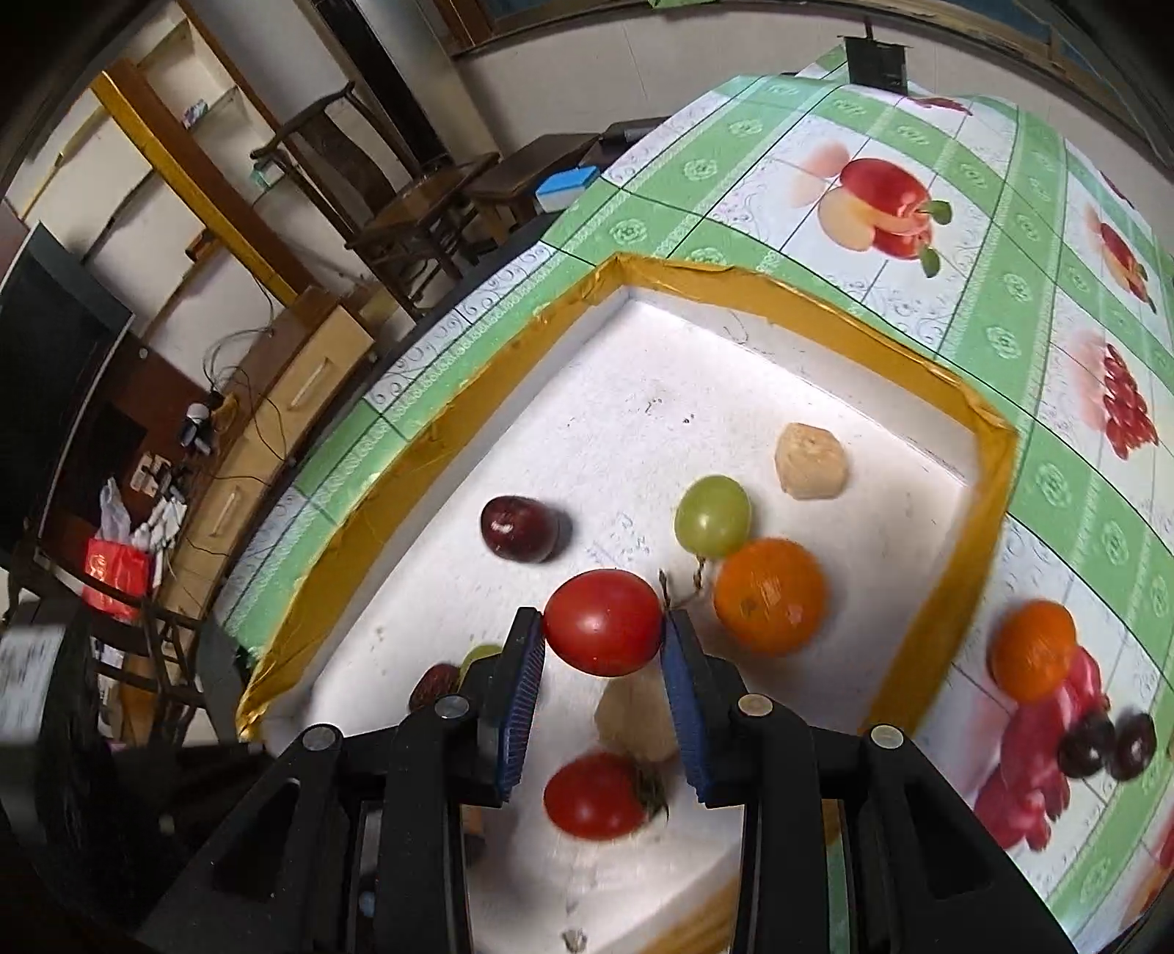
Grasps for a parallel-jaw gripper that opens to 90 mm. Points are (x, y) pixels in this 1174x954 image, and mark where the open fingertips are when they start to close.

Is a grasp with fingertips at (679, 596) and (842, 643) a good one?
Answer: Yes

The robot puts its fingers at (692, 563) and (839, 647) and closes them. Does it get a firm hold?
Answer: Yes

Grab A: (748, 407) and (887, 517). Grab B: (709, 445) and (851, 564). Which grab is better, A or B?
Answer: A

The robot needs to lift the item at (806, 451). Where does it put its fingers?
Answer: [[748, 447], [869, 492]]

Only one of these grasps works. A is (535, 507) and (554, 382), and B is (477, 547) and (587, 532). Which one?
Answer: B

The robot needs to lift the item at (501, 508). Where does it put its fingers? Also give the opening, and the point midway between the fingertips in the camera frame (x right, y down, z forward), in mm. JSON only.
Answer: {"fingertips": [[526, 594], [532, 486]], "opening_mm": 44, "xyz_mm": [-27, 13, 173]}

